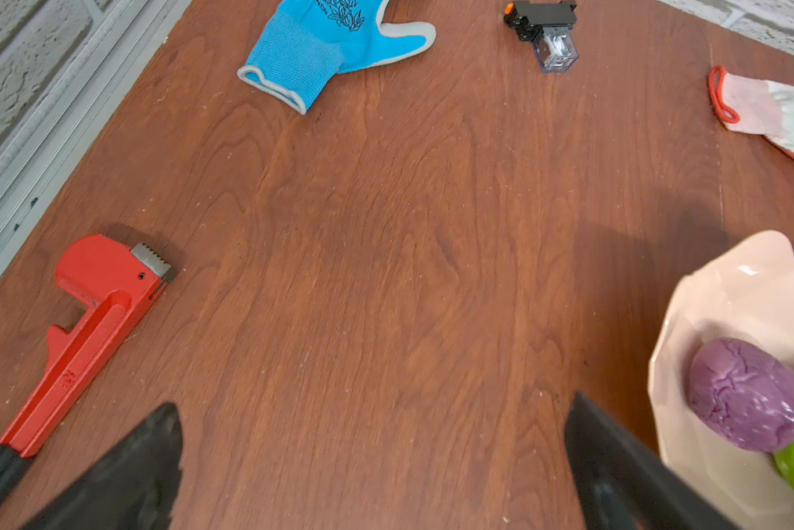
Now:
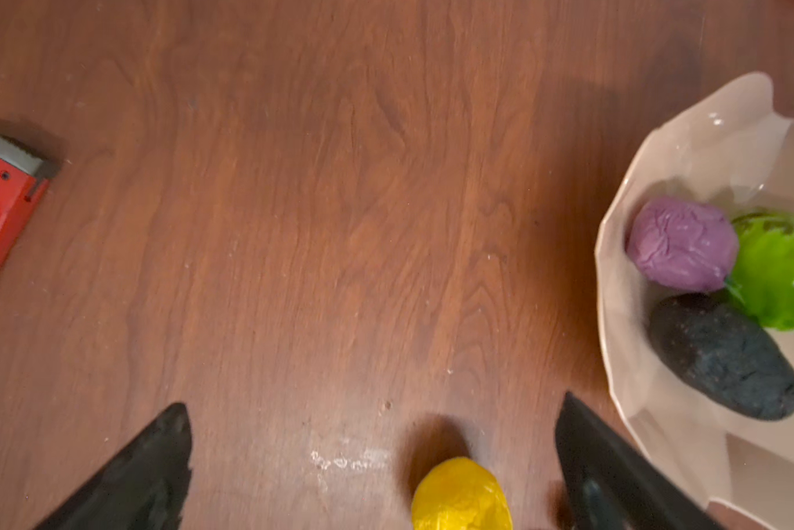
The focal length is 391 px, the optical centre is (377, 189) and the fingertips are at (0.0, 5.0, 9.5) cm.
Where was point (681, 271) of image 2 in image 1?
[745, 422]
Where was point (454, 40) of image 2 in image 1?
[500, 194]
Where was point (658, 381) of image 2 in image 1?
out of view
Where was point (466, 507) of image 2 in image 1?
out of view
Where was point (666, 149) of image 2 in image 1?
[702, 294]
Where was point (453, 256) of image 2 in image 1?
[505, 389]
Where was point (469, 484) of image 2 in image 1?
out of view
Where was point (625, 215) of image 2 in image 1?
[674, 357]
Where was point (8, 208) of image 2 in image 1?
[136, 303]
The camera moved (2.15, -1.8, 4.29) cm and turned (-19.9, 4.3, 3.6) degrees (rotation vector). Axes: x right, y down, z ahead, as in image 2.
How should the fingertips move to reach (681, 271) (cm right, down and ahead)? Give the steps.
In image 1: (745, 422)
Lens distortion: small, but non-square pixels can throw off triangulation
Depth ≈ 24.2 cm
Right of the camera ≈ 18.9 cm
Down from the camera ≈ 4.7 cm
From the fingertips = (right, down, depth) - fingertips = (18.9, 4.7, 24.2) - (0.0, 5.0, 9.5) = (18.9, -0.3, 14.7) cm
Between the fingers? no
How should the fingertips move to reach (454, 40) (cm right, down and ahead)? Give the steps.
In image 1: (500, 194)
Lens distortion: small
Corrected for the turn = (500, 194) rotated by (19.9, -4.3, -3.6) degrees = (470, 47)
Parallax in x = 470 - 454 = 16 px
Pixels from centre = 470 - 377 = 93 px
Depth = (focal length × move right - pixels from centre × move ahead) / parallax = (391 × 2.15 - 93 × 4.29) / 16 = (840.65 - 398.97) / 16 = 441.68 / 16 = 27.6 cm
Right of the camera ≈ 5.4 cm
Down from the camera ≈ -9.8 cm
From the fingertips = (right, down, depth) - fingertips = (5.4, -9.8, 27.6) - (0.0, 5.0, 9.5) = (5.4, -14.8, 18.1) cm
Between the fingers? no
